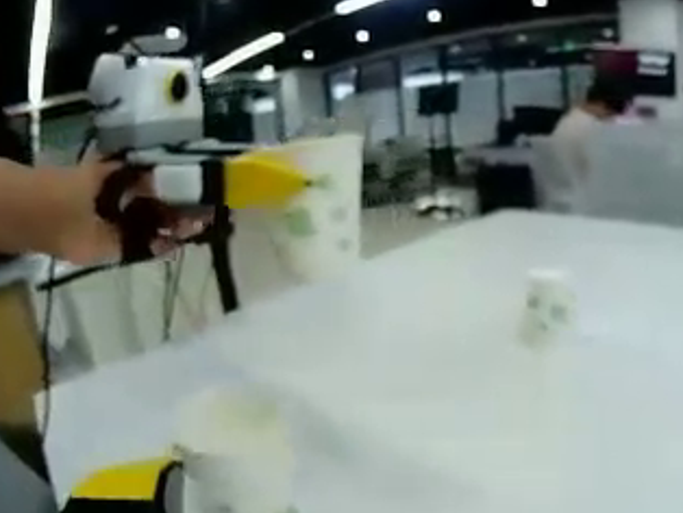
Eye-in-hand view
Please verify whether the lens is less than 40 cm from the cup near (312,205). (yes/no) yes
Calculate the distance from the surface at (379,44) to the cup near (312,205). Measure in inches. Somewhere around 235.5 in.
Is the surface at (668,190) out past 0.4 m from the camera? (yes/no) yes
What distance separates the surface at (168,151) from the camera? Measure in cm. About 31.3 cm from the camera.
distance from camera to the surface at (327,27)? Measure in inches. The camera is 220.9 in from the surface at (327,27).
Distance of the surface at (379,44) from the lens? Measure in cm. I'd say 557.6 cm.
